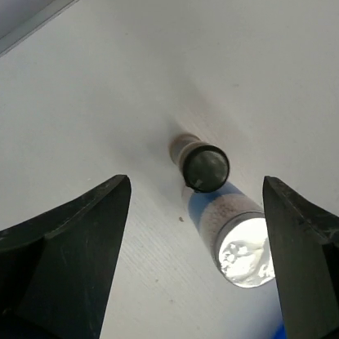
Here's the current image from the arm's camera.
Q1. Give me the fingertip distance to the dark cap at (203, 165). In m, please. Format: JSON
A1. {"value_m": 0.11}

